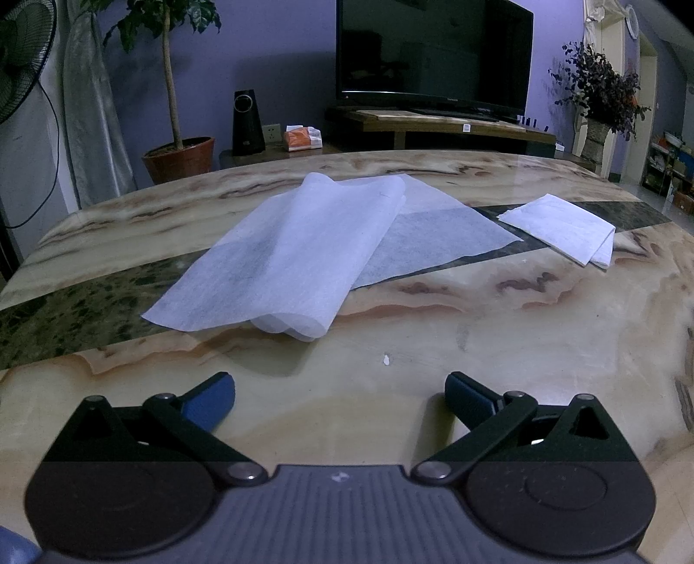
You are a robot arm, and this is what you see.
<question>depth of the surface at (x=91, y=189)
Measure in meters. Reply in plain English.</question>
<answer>The z-distance from the camera to the surface at (x=91, y=189) is 0.785 meters.</answer>
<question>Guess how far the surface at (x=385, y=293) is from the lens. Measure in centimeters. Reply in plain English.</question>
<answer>Relative to the camera, the surface at (x=385, y=293) sits at a depth of 21.8 centimeters.</answer>
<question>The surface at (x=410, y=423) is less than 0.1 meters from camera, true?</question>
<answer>no</answer>
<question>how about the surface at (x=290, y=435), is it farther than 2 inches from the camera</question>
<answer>yes</answer>
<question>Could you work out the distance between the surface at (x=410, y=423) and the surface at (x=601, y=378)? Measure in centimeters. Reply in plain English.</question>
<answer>Taking depth into account, the surface at (x=410, y=423) and the surface at (x=601, y=378) are 13.3 centimeters apart.</answer>
